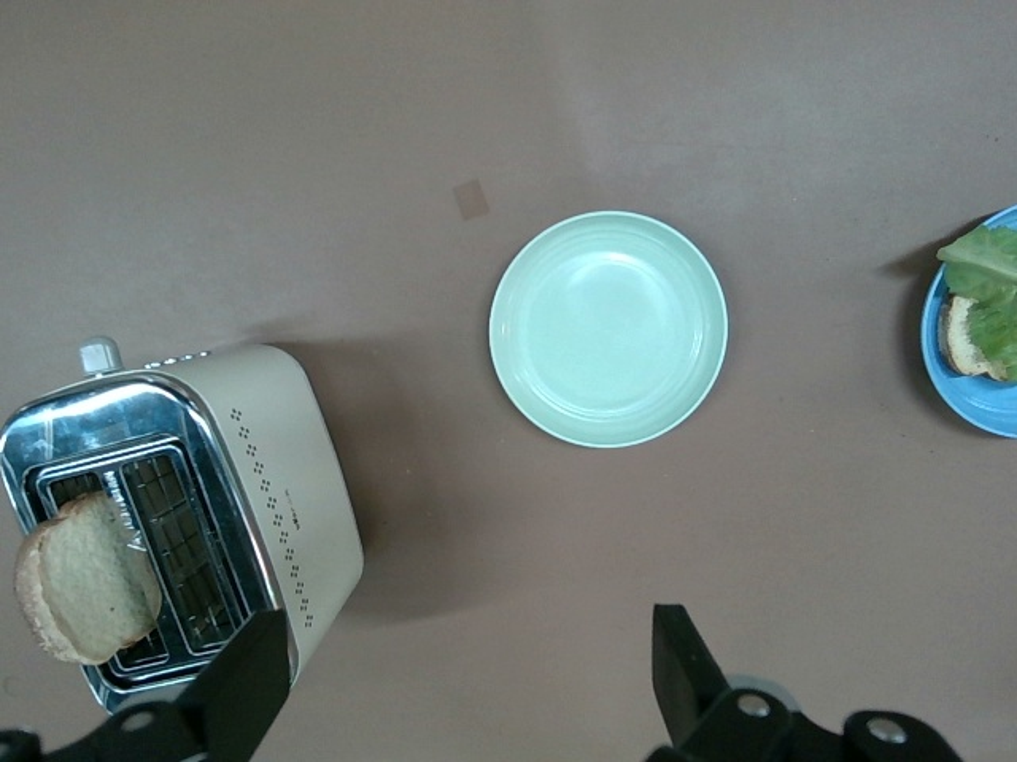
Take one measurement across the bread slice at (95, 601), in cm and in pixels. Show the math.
Physical size: about 10.0 cm
Opposite edges: (44, 522), (126, 649)
Apparent size = sqrt((126 - 44)^2 + (649 - 522)^2) = 151 px
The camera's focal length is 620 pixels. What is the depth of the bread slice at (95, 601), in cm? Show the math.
Distance from the camera = focal length * physical size / apparent size = 620 * 10.0 / 151 = 41.1 cm
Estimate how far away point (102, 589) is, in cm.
39.5
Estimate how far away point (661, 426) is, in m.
0.54
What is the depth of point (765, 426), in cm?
54.9
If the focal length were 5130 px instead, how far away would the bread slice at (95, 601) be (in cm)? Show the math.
Distance from the camera = focal length * physical size / apparent size = 5130 * 10.0 / 151 = 339.7 cm
